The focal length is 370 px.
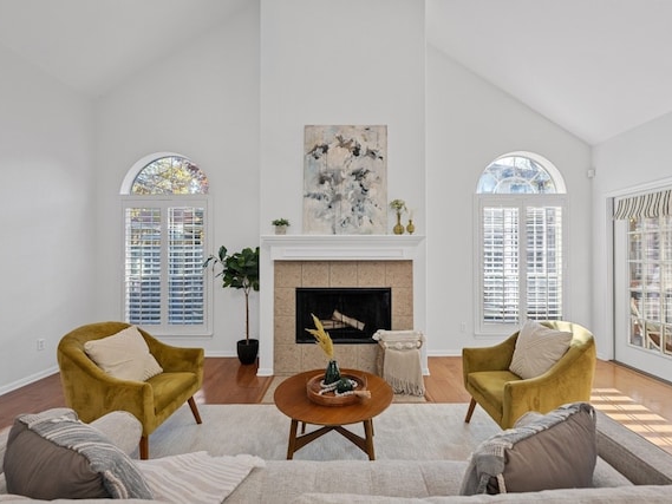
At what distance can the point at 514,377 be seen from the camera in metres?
2.73

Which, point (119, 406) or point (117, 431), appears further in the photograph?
point (119, 406)

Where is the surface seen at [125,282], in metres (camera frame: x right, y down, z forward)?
(-2.85, 0.42, 5.04)

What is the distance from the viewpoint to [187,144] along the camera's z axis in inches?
199

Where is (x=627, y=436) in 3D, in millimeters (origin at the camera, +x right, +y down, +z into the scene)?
(1121, 707, 1390)

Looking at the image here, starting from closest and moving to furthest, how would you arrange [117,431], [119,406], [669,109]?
[117,431]
[119,406]
[669,109]

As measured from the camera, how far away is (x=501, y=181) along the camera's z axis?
16.8 ft

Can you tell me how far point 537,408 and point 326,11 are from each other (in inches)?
180

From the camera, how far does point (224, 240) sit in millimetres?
5029

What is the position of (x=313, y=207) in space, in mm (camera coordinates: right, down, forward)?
(-260, -529, 4322)

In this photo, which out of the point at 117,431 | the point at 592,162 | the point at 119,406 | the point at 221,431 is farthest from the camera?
the point at 592,162

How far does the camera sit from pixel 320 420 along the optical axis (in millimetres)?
2090

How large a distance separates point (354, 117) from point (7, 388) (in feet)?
15.4

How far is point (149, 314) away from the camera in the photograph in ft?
16.6

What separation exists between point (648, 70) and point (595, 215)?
1989mm

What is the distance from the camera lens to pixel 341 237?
419cm

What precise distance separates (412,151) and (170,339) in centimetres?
402

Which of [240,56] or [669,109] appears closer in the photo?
[669,109]

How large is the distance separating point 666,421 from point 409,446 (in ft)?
7.34

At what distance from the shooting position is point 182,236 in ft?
16.6

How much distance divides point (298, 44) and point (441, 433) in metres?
4.34

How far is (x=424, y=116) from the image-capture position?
171 inches

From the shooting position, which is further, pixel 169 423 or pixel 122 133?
pixel 122 133
